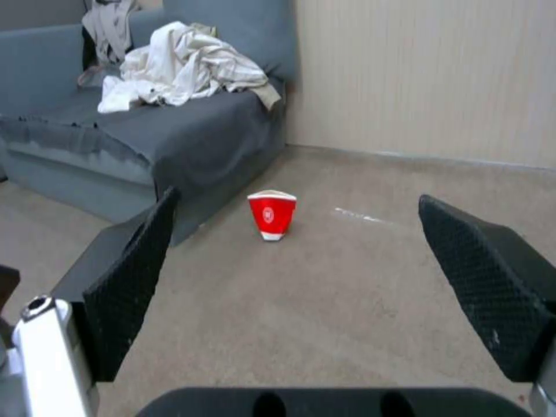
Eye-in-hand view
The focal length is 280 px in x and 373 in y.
Determine the physical width of the red-and-white paper bowl. Answer in m. Digits only. 0.126
